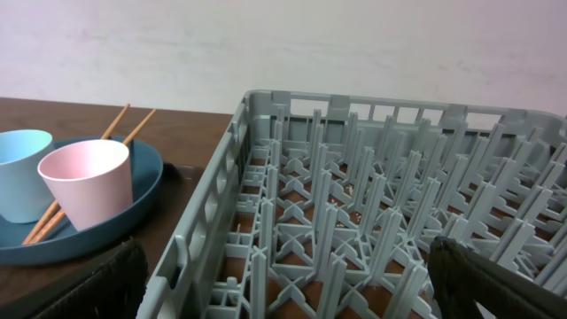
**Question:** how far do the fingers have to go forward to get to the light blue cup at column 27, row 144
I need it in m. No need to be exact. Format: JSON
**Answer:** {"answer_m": 0.22}

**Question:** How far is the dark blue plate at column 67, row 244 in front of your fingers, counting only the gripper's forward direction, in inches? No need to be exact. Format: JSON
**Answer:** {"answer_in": 5}

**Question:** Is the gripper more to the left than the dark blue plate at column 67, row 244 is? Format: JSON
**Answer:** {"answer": false}

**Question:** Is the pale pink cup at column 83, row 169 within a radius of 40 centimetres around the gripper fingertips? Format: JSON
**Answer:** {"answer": true}

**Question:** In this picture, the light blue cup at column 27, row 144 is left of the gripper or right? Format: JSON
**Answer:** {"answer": "left"}

